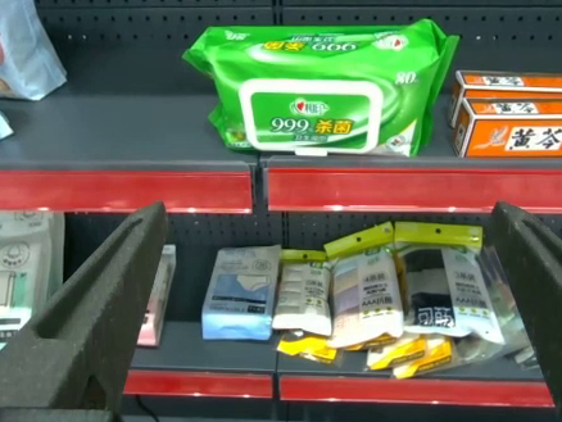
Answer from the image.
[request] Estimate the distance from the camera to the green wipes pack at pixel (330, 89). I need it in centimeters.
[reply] 32.5
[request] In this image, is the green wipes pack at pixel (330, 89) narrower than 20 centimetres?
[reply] Yes.
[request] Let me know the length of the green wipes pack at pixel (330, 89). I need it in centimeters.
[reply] 17.6
